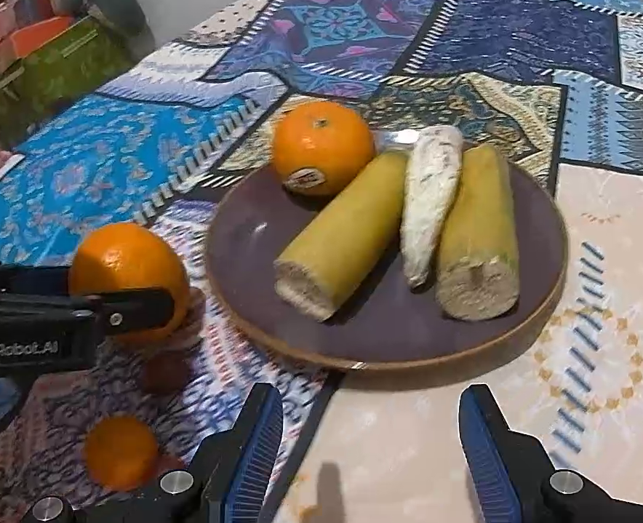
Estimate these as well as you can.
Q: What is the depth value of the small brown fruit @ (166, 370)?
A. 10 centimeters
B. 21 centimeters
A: B
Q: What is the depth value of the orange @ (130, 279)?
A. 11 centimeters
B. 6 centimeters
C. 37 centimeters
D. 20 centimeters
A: D
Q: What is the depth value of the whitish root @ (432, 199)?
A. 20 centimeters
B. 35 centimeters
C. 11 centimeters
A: A
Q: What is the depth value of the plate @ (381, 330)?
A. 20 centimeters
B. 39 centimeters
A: A
